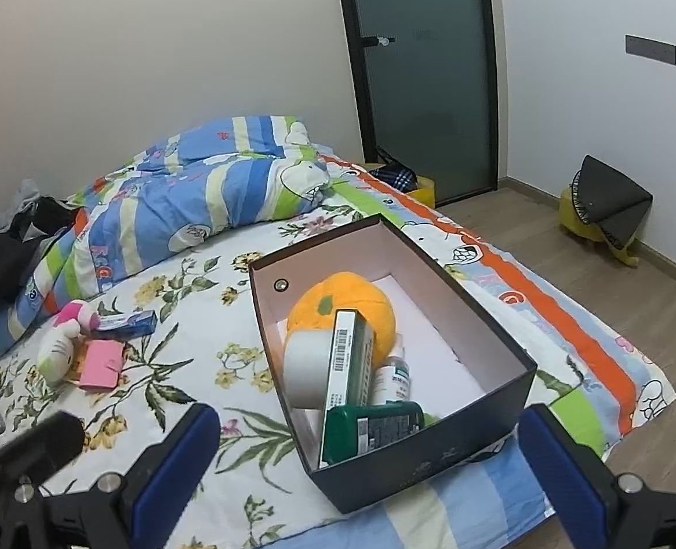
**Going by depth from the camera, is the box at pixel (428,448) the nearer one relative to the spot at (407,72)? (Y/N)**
Y

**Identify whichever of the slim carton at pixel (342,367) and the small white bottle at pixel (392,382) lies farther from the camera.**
The small white bottle is the farther one.

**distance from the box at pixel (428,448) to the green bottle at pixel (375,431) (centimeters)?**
I get 4.6 cm.

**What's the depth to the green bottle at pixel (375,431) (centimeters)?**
Maybe 26.0 cm.

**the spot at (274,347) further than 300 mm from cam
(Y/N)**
Y

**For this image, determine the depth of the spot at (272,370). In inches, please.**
About 12.7 in from the camera.

